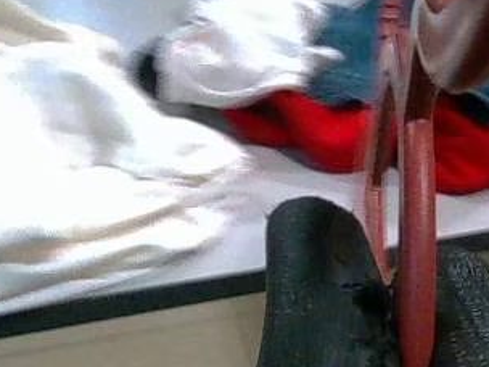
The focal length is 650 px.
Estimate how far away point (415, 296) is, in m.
0.069
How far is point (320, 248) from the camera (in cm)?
7.7
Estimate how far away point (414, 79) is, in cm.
7.7
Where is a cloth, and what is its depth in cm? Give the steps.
Pixel: (245, 49)
Endpoints: (164, 38), (312, 38)
Size in the image = 312 - 164 = 148 px
True size ~ 10.4 cm
Distance from the camera = focal length * true size / size in the image = 650 * 10.4 / 148 = 45.7 cm
